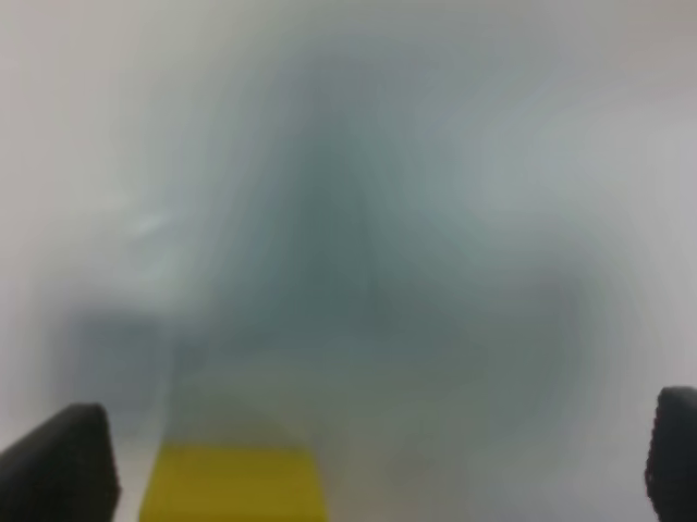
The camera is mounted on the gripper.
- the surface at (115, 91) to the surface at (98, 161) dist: 1.7cm.
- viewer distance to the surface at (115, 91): 16.1cm.
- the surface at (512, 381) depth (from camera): 17.8cm.
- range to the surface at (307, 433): 17.1cm.
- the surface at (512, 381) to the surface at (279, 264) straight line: 7.0cm.
